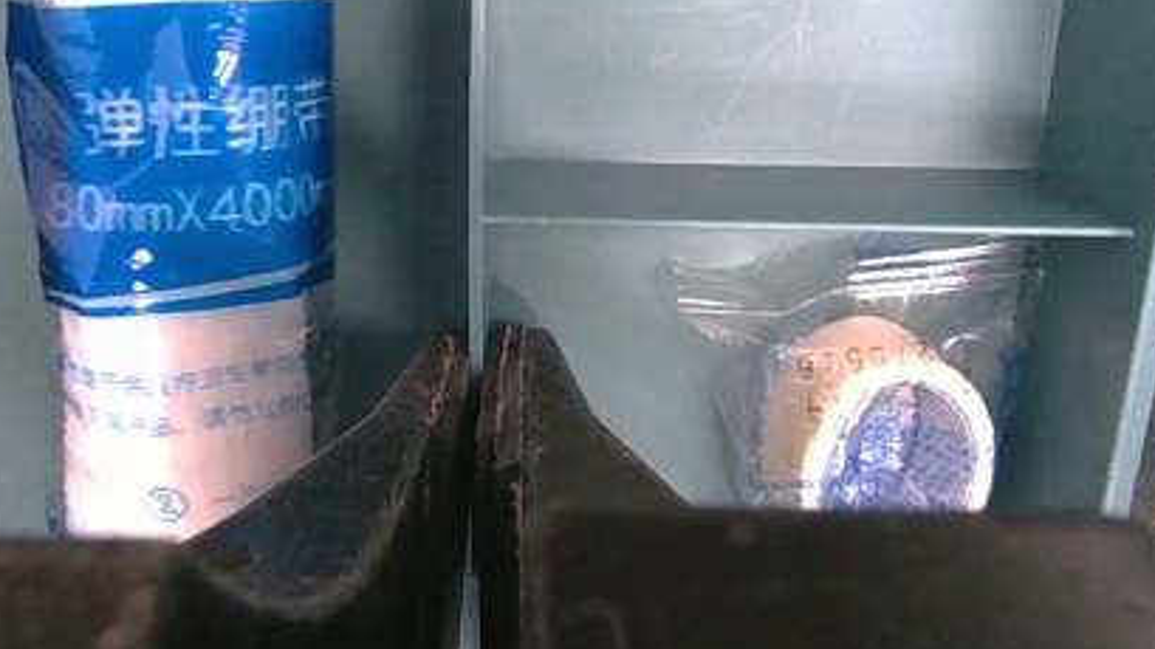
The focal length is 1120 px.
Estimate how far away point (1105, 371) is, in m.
0.140
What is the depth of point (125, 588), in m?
0.033
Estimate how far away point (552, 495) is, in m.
0.086
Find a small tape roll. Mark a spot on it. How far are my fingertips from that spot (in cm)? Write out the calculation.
Where the fingertips would meet: pixel (483, 347), depth ≈ 14.9 cm
Small tape roll: pixel (871, 421), depth ≈ 13.7 cm
Ahead = object depth - fingertip depth = 13.7 - 14.9 = -1.2 cm
Right of the fingertips ≈ 4.8 cm
Down from the fingertips ≈ 0.8 cm
Straight-line distance = √(ahead² + right² + down²) = √((-1.2)² + 4.8² + 0.8²) = 5.0 cm
